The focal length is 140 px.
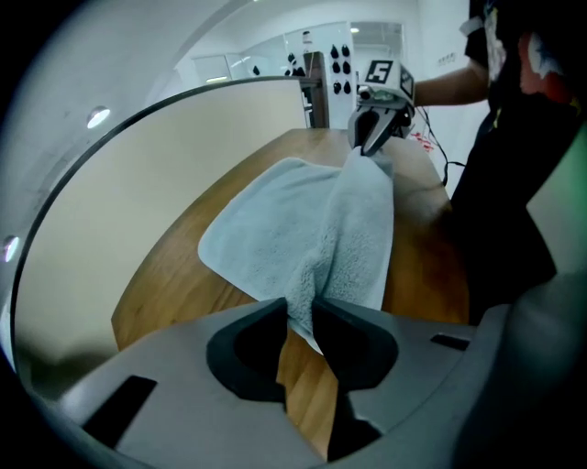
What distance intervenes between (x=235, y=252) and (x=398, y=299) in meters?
0.230

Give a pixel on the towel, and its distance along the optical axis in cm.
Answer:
(274, 229), 21.6 cm

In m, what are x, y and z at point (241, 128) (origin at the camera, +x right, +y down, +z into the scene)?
(-0.183, -0.348, 0.379)

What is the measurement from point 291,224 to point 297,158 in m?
0.226

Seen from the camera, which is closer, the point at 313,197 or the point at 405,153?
the point at 313,197

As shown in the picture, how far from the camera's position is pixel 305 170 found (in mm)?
310

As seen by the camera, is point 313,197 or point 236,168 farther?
point 236,168

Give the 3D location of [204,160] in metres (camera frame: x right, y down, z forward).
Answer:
(-0.254, -0.200, 0.317)

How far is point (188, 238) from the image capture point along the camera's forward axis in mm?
244

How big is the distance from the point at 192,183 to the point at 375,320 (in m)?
0.442

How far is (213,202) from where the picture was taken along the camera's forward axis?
30.4 cm

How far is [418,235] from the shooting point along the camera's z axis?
0.169m

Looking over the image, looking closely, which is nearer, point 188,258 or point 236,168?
point 188,258

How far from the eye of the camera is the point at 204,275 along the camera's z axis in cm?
18.9

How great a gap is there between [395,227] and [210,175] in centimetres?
46.2

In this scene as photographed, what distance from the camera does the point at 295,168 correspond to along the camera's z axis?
0.323 metres

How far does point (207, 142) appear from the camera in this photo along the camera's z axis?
30.3cm

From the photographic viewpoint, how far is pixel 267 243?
0.202m
